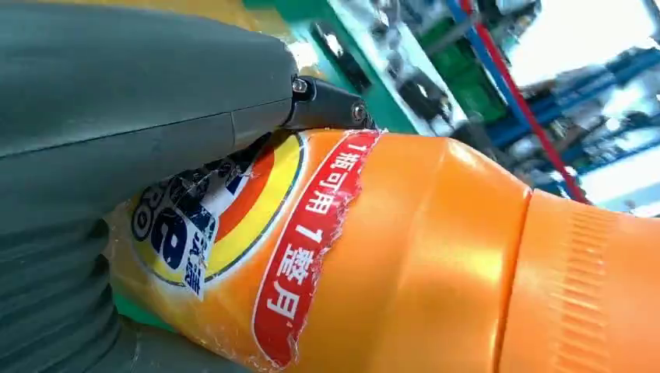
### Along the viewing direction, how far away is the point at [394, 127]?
71.8 cm

